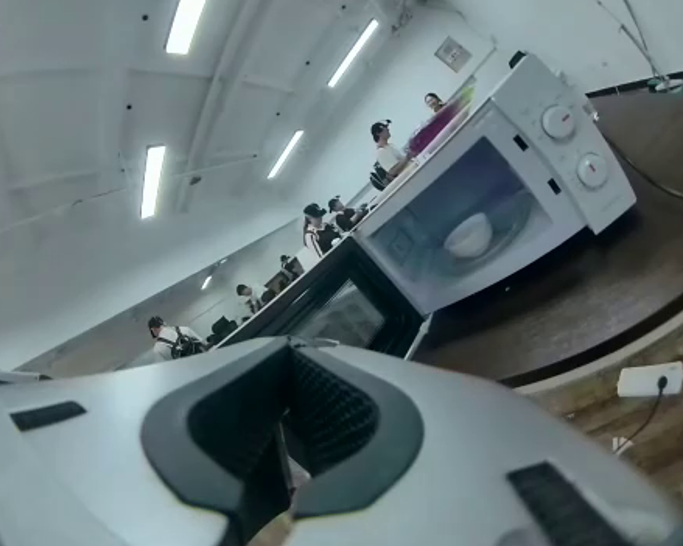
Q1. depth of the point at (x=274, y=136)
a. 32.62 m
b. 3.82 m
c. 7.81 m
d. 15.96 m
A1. b

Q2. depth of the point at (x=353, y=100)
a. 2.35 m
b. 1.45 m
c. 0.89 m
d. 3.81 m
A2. d

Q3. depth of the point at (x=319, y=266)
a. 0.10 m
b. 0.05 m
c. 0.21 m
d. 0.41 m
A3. d

